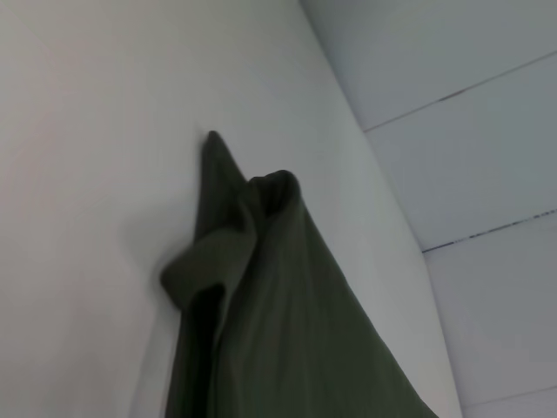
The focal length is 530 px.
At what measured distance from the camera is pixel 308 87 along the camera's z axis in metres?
0.708

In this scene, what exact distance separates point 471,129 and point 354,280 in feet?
1.852

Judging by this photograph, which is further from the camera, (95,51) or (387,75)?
(387,75)

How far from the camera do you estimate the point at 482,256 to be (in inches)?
44.60

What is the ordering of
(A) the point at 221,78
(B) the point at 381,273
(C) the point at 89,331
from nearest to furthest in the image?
(C) the point at 89,331 < (A) the point at 221,78 < (B) the point at 381,273

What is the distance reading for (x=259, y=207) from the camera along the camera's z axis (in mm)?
334

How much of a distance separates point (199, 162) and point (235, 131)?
0.274ft

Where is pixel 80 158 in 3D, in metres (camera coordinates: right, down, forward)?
(-0.081, -0.023, 0.225)

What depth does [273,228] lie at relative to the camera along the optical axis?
32.7 centimetres

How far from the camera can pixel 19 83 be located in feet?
0.681

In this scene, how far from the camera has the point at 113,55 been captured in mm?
281

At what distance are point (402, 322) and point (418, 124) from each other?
43.0cm

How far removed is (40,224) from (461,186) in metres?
1.009

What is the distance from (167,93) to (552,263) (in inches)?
37.68

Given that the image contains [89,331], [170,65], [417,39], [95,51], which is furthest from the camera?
[417,39]

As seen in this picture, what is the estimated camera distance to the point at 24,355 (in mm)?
166

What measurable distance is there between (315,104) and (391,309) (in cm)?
28.7

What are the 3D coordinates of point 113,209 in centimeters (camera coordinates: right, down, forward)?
(-7.0, -0.1, 23.3)

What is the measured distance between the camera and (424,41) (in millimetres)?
898

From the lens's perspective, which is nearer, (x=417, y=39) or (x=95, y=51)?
(x=95, y=51)

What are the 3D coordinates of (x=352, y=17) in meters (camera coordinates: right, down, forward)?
(0.132, -0.320, 0.880)

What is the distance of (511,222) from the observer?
1.138 meters

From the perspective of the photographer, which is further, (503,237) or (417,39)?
(503,237)
